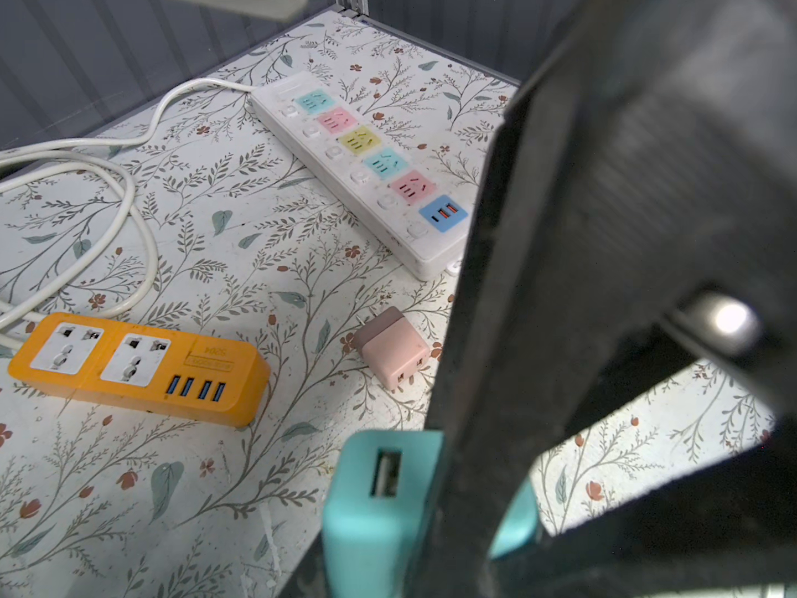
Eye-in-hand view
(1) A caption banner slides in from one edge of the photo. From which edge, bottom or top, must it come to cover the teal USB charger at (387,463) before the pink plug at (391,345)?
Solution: Bottom.
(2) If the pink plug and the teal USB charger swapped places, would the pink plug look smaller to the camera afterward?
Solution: No.
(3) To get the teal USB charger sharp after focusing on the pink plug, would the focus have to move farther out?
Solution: No.
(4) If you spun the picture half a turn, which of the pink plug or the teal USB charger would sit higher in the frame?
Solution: The teal USB charger.
